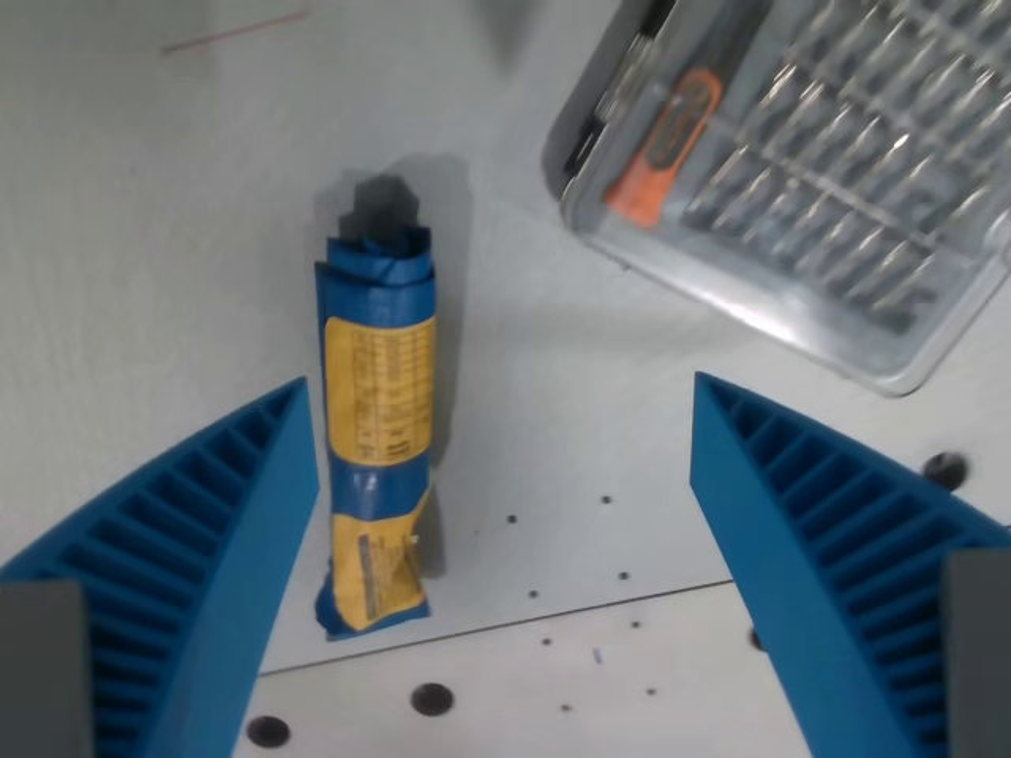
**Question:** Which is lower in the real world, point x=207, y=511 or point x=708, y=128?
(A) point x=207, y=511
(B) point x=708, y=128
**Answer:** B

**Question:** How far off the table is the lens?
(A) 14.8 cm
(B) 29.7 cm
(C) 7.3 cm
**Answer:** B

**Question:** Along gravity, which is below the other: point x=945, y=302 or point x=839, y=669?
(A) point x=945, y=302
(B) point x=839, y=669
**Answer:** A

